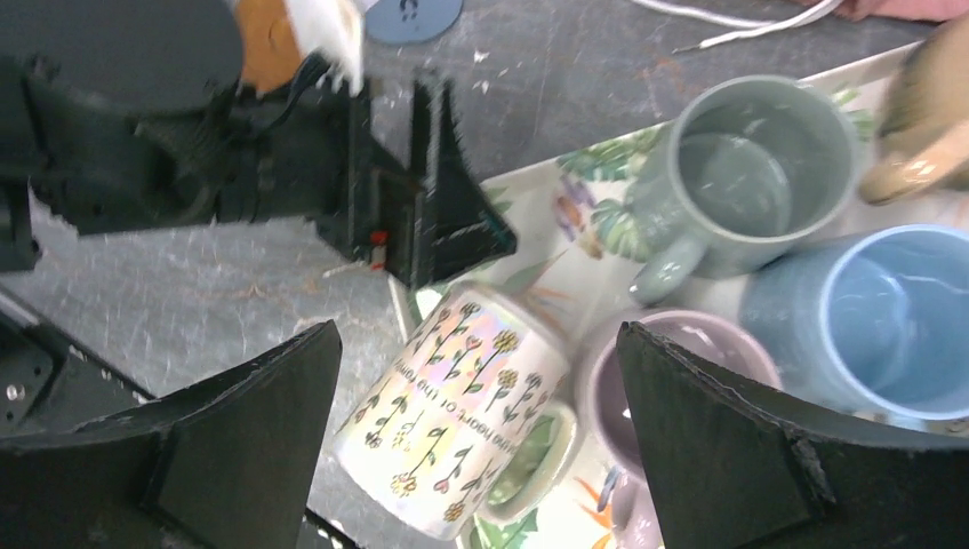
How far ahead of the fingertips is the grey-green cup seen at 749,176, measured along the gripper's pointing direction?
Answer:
15.8 cm.
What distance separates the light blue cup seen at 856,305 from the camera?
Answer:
29.5 cm.
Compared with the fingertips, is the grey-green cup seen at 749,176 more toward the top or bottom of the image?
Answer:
Top.
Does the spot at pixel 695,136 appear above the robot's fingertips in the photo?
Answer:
Yes.
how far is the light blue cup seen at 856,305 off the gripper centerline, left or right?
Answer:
Right by 22.7 cm.
